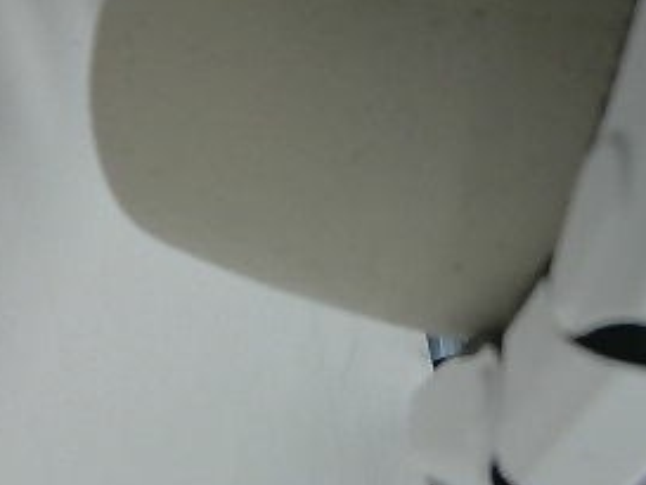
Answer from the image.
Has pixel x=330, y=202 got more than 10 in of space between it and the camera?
Nope
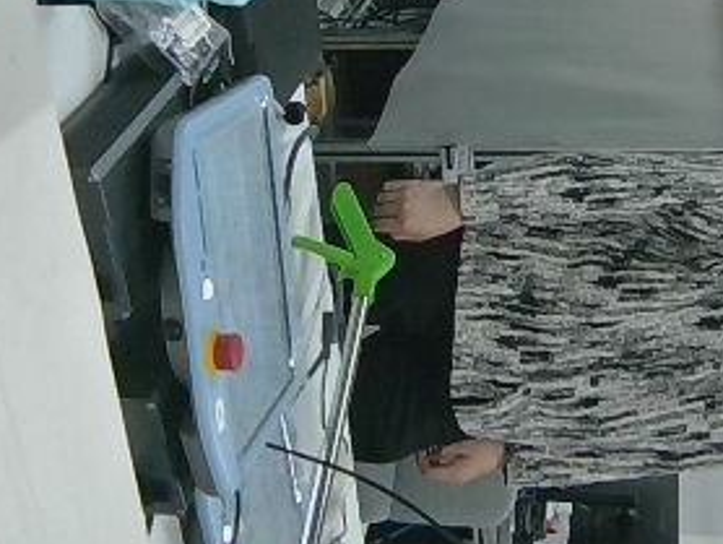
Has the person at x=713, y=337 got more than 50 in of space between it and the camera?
Yep
